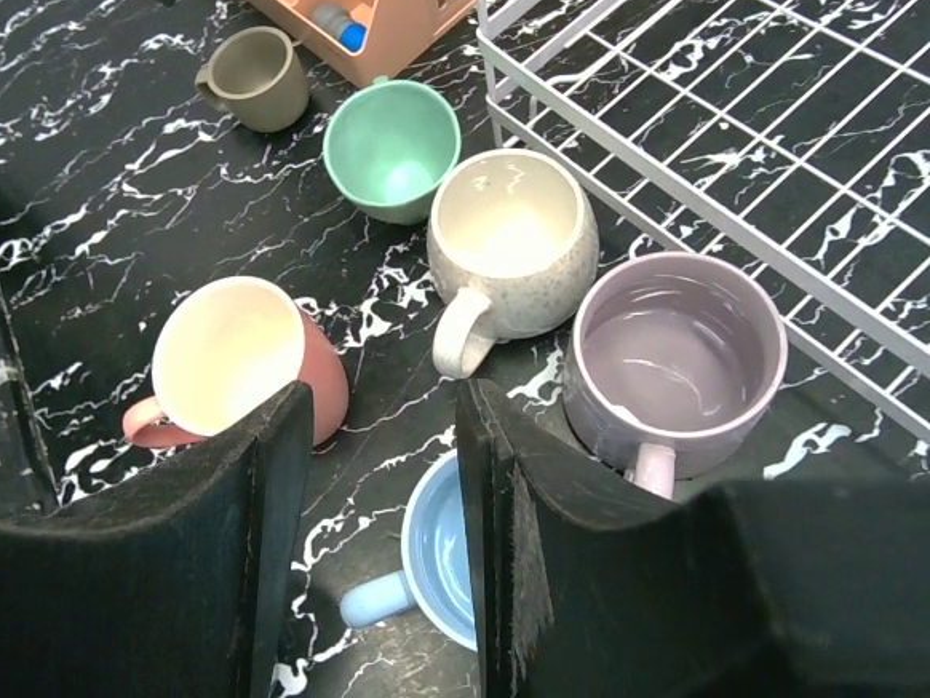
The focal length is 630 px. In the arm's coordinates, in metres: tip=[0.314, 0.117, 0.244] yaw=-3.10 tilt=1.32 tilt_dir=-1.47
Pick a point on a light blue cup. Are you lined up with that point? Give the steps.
Light blue cup: at (443, 563)
Where the gripper would land, going straight down: (488, 514)
Offset right in the image ≈ -0.016 m
Offset up in the image ≈ -0.028 m
Image right, in the arm's axes = (cos(yaw), sin(yaw)) = (cos(-3.10), sin(-3.10)) = (-0.999, -0.042)
Image up, in the arm's axes = (-sin(yaw), cos(yaw)) = (0.042, -0.999)
Move = offset right · image right + offset up · image up = -0.016 · (-0.999, -0.042) + (-0.028) · (0.042, -0.999) = (0.015, 0.029) m
Goal = tip + move = (0.314, 0.117) + (0.015, 0.029) = (0.329, 0.146) m
Distance to move = √(0.015² + 0.029²) = 0.033 m
Lined up (within 0.02 m)? 0.033 ≥ 0.02, so no
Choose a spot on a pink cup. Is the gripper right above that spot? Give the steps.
Pink cup: at (235, 353)
Where the gripper would land, going straight down: (488, 514)
Offset right in the image ≈ -0.127 m
Offset up in the image ≈ 0.081 m
Image right, in the arm's axes = (cos(yaw), sin(yaw)) = (cos(-3.10), sin(-3.10)) = (-0.999, -0.042)
Image up, in the arm's axes = (-sin(yaw), cos(yaw)) = (0.042, -0.999)
Move = offset right · image right + offset up · image up = -0.127 · (-0.999, -0.042) + 0.081 · (0.042, -0.999) = (0.130, -0.076) m
Goal = tip + move = (0.314, 0.117) + (0.130, -0.076) = (0.444, 0.041) m
Distance to move = √(0.130² + (-0.076)²) = 0.151 m
Lined up (within 0.02 m)? 0.151 ≥ 0.02, so no
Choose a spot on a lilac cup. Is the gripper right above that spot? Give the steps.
Lilac cup: at (679, 353)
Where the gripper would land, going straight down: (488, 514)
Offset right in the image ≈ 0.115 m
Offset up in the image ≈ 0.082 m
Image right, in the arm's axes = (cos(yaw), sin(yaw)) = (cos(-3.10), sin(-3.10)) = (-0.999, -0.042)
Image up, in the arm's axes = (-sin(yaw), cos(yaw)) = (0.042, -0.999)
Move = offset right · image right + offset up · image up = 0.115 · (-0.999, -0.042) + 0.082 · (0.042, -0.999) = (-0.111, -0.087) m
Goal = tip + move = (0.314, 0.117) + (-0.111, -0.087) = (0.203, 0.030) m
Distance to move = √((-0.111)² + (-0.087)²) = 0.141 m
Lined up (within 0.02 m)? 0.141 ≥ 0.02, so no
